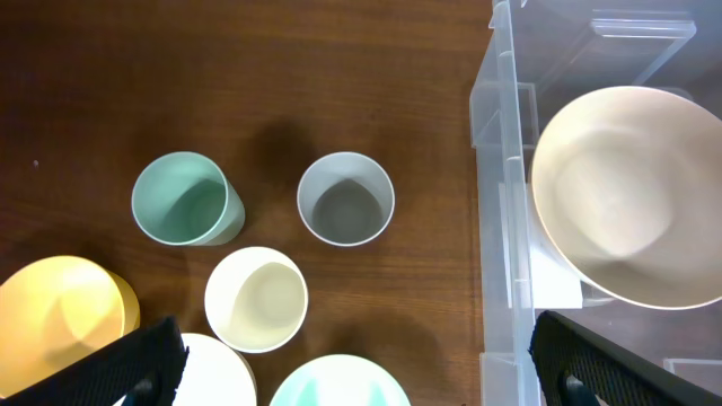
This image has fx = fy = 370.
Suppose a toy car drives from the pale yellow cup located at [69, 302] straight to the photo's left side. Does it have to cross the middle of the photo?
no
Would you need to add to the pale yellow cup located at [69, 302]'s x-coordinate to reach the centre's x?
yes
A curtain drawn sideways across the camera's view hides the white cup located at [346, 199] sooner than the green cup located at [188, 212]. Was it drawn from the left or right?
right
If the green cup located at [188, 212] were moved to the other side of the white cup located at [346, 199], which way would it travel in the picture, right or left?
right
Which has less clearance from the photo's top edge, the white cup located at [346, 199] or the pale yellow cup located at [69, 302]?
the white cup
